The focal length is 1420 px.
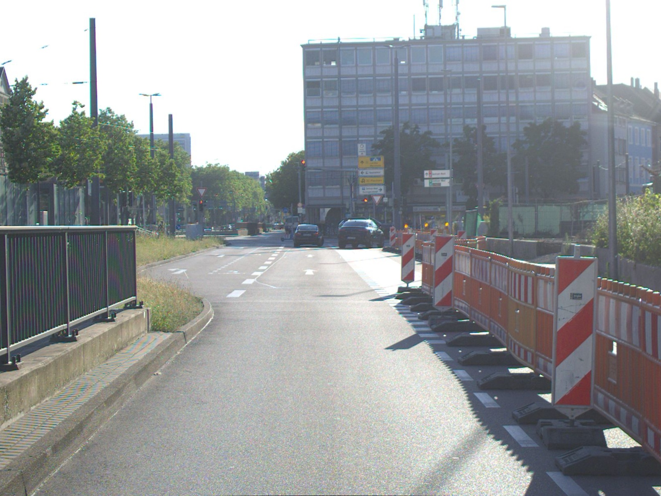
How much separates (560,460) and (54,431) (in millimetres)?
3322

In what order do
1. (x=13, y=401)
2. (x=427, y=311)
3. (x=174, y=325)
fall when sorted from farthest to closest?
(x=427, y=311) > (x=174, y=325) > (x=13, y=401)

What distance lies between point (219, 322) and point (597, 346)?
12030 millimetres

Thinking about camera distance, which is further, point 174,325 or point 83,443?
point 174,325

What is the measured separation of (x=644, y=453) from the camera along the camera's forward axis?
9.04 m

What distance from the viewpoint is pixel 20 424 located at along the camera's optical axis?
938cm

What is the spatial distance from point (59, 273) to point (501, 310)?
7.11m

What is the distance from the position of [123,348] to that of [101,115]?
1529 inches

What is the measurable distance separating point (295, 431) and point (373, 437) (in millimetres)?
668

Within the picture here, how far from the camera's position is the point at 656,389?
8.57 meters

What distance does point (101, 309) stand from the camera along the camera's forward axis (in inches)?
555

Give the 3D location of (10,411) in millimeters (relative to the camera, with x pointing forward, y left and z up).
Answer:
(9083, 2056, -1044)

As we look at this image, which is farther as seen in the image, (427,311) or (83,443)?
(427,311)

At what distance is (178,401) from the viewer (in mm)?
12028

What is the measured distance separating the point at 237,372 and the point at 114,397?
11.0ft

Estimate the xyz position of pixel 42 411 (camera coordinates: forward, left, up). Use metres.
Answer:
(10.06, 2.05, -1.15)

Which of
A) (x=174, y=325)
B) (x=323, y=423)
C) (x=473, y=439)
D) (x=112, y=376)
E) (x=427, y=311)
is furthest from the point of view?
(x=427, y=311)

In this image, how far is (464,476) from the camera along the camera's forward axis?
28.5 feet

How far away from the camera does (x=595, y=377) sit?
982 centimetres

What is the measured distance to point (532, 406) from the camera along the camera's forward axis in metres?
12.0

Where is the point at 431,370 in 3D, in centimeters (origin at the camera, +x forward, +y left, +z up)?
(1459, -104, -126)

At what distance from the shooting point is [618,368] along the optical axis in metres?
9.96

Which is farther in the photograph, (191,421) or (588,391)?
(191,421)
